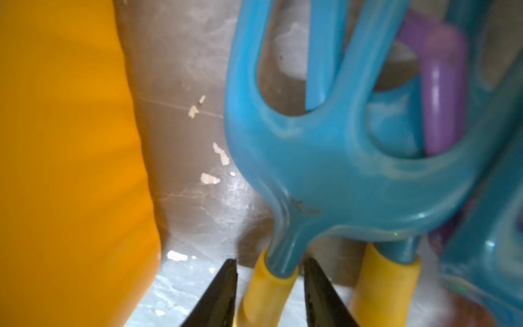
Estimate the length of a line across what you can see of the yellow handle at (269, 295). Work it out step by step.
Real size ≈ 1.7 cm
Endpoints: (247, 286), (285, 302)
Size in pixels = √((285 - 247)² + (302 - 286)²) = 41 px
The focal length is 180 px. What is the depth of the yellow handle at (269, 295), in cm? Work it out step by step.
Depth = focal length × real size / size in pixels = 180 × 1.7 / 41 = 7.5 cm
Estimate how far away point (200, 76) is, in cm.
7.0
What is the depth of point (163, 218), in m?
0.095
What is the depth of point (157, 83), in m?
0.073
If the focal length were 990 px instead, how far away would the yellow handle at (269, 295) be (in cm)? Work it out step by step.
Depth = focal length × real size / size in pixels = 990 × 1.7 / 41 = 41.0 cm
